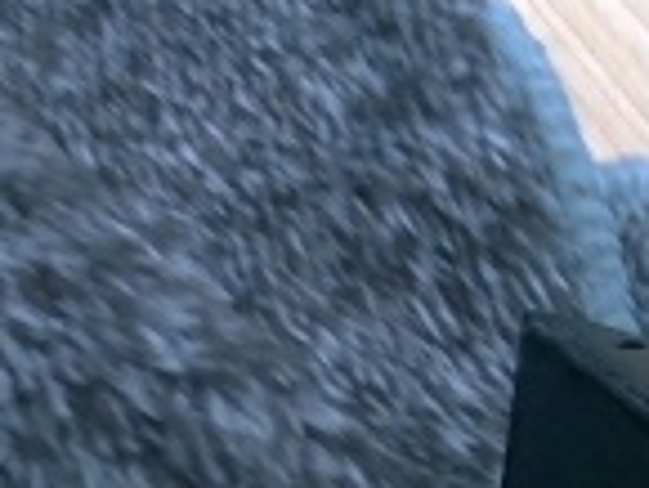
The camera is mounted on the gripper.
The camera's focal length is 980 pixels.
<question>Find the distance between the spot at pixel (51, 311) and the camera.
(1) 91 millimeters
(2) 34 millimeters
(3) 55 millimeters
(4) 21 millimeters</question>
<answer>1</answer>
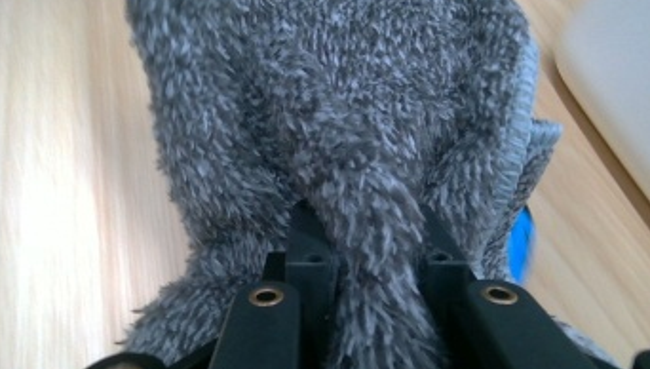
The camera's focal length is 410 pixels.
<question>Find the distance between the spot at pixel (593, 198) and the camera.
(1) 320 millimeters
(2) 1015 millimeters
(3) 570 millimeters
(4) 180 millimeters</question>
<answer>4</answer>
